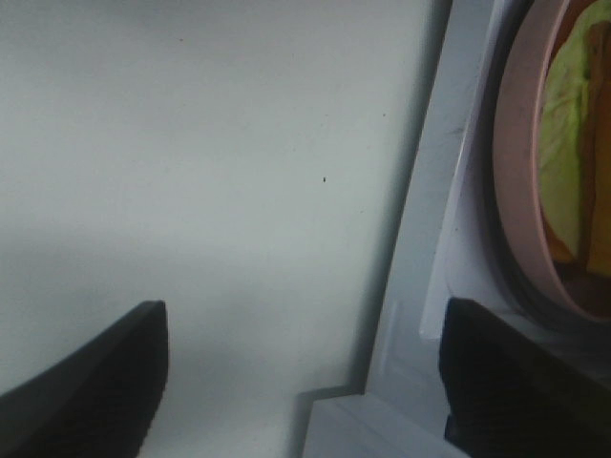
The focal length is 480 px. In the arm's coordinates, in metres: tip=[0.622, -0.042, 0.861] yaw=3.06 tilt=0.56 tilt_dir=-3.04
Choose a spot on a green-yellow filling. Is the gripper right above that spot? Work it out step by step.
Green-yellow filling: at (563, 162)
Going straight down, the gripper lands at: (169, 223)
Error right in the picture: about 0.180 m
Error up in the picture: about 0.023 m
Picture right, in the arm's axes = (cos(yaw), sin(yaw)) = (cos(3.06), sin(3.06)) = (-0.997, 0.082)
Picture up, in the arm's axes = (-sin(yaw), cos(yaw)) = (-0.082, -0.997)
Move = error right * picture right + error up * picture up = 0.180 * (-0.997, 0.082) + 0.023 * (-0.082, -0.997) = (-0.181, -0.008) m
Target = tip + move = (0.622, -0.042) + (-0.181, -0.008) = (0.441, -0.050) m
Length of the move = sqrt((-0.181)^2 + (-0.008)^2) = 0.181 m
Lined up (within 0.02 m)? 0.181 >= 0.02, so no
